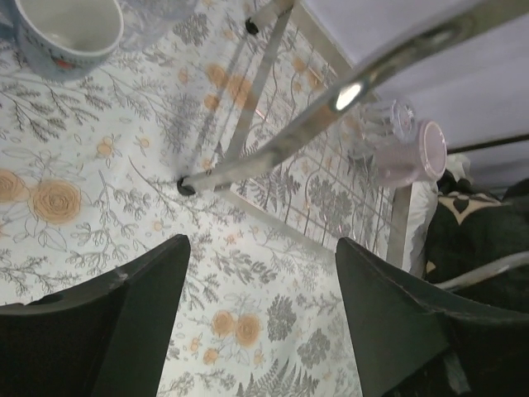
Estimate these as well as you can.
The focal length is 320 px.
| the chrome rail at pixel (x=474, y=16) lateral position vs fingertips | Right 11.6 cm. |
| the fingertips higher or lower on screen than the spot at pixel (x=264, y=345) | Higher. |
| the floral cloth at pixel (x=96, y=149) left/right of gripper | Left. |
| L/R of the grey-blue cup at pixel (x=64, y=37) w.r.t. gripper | Left. |
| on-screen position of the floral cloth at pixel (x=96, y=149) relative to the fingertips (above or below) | Above. |
